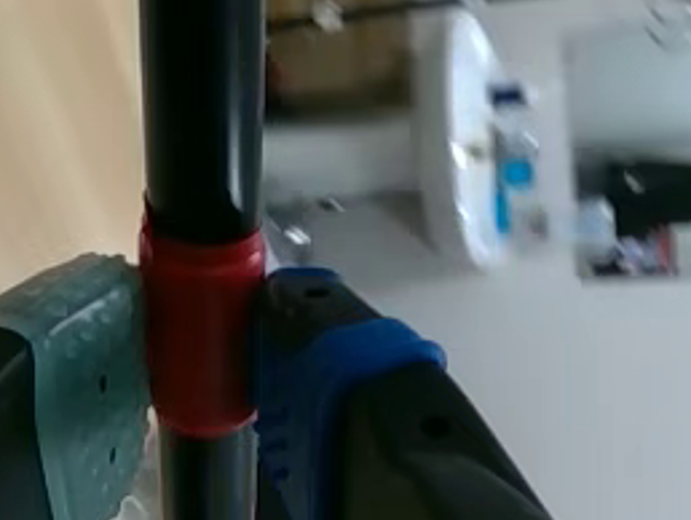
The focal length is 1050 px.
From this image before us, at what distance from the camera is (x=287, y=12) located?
2442mm

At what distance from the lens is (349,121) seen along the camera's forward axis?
2584 millimetres

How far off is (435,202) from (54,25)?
191.8 centimetres

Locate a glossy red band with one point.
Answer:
(202,336)

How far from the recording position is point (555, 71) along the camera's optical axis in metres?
2.738

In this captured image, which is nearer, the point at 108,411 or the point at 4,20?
the point at 108,411

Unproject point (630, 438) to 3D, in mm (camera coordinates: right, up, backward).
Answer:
(708, -446, -2642)

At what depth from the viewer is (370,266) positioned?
2.789 metres

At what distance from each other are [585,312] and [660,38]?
2.344 feet

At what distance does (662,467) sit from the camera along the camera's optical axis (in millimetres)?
2620

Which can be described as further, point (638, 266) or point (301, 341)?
point (638, 266)

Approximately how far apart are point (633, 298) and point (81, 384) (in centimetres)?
267.5

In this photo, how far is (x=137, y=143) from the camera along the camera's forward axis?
0.630 m

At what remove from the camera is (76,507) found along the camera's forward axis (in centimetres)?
10.8

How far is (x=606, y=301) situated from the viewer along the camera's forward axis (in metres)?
2.686

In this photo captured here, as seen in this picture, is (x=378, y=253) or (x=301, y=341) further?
(x=378, y=253)

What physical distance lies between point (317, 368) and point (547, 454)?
2.674 m

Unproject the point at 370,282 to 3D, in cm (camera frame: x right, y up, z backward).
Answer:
(6.4, -6.2, -280.0)
